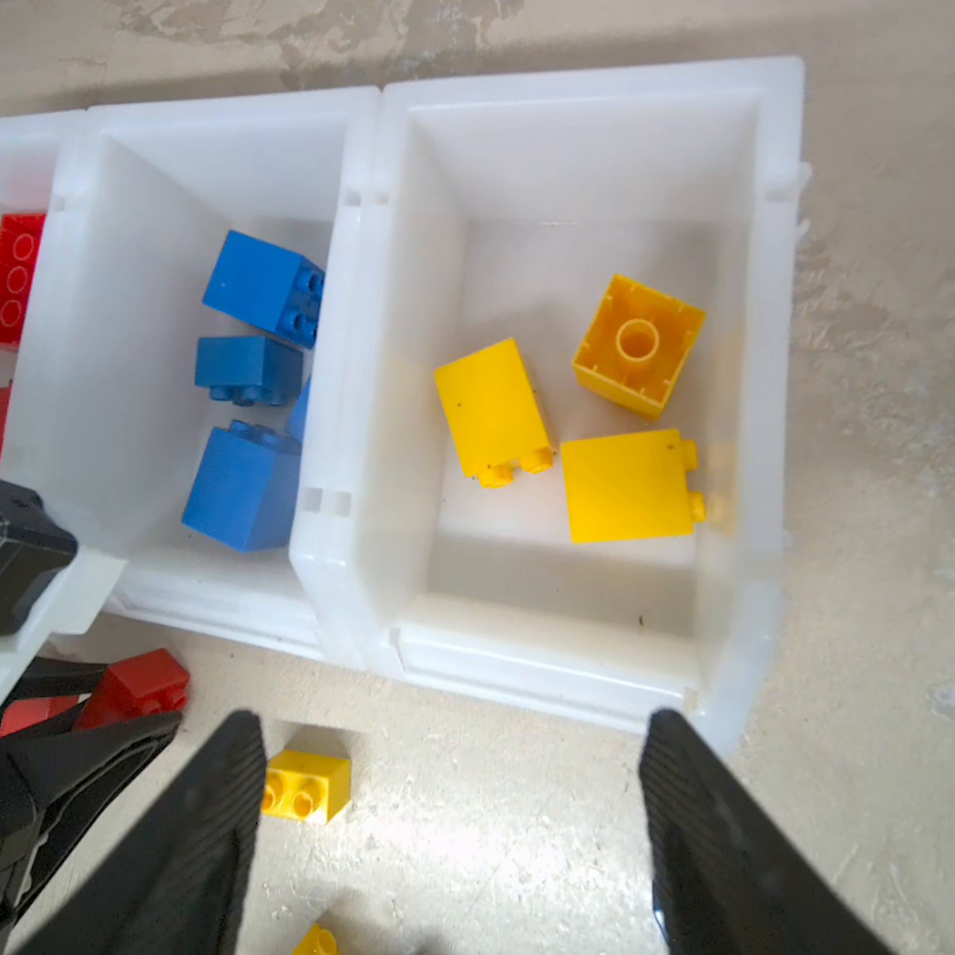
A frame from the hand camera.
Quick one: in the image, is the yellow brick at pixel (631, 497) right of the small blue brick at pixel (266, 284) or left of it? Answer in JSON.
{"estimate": "right"}
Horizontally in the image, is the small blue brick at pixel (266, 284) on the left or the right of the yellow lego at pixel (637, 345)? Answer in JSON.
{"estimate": "left"}
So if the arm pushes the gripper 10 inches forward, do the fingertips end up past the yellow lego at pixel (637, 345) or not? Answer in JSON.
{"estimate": true}
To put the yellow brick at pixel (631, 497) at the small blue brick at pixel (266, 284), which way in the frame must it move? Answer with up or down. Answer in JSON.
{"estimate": "up"}
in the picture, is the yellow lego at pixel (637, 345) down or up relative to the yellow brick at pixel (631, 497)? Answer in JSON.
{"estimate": "up"}
